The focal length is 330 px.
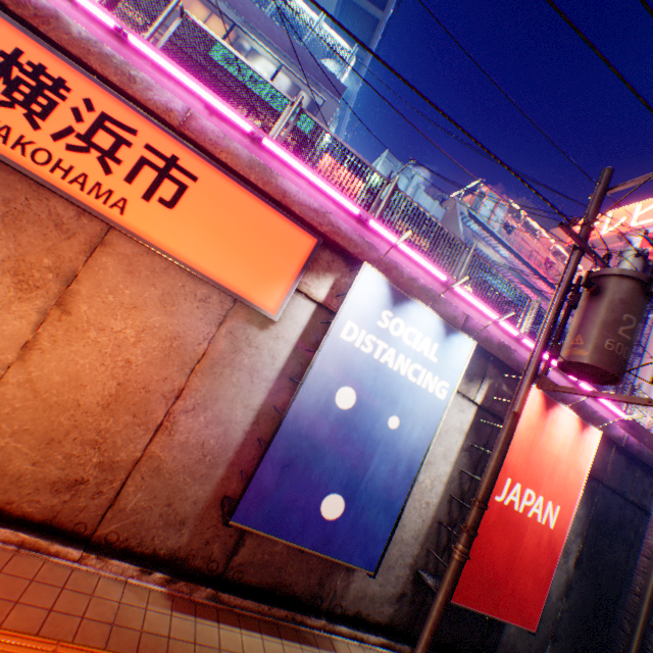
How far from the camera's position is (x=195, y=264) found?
16.3 feet

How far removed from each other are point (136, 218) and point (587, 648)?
13.7m

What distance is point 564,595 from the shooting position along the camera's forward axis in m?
7.84

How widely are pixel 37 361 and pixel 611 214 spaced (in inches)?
2091

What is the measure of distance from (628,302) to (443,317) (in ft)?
8.87

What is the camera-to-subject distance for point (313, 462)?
5.01m

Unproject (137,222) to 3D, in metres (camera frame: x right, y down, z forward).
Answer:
(-2.72, -1.49, 4.70)

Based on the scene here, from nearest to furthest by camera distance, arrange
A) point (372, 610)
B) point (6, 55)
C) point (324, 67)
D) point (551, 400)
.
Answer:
point (6, 55) < point (372, 610) < point (551, 400) < point (324, 67)

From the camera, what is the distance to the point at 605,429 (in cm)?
817

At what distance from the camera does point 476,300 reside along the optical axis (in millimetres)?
7480

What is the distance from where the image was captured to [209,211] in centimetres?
504

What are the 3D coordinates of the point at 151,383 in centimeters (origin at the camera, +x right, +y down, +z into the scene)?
(-260, 84, 484)

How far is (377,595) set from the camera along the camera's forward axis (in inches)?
240

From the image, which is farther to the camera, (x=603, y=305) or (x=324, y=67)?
(x=324, y=67)

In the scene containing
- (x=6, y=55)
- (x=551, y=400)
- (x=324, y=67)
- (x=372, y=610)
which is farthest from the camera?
(x=324, y=67)

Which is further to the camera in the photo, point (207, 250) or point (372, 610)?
point (372, 610)

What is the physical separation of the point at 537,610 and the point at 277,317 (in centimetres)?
786

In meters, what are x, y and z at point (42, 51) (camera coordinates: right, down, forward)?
(-3.78, -3.66, 4.34)

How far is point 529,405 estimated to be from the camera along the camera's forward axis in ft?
21.7

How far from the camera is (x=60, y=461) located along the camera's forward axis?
4.45 m

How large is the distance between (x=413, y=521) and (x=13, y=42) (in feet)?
31.9

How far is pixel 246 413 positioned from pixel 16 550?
3.18 metres

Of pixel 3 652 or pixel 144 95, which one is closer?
pixel 3 652
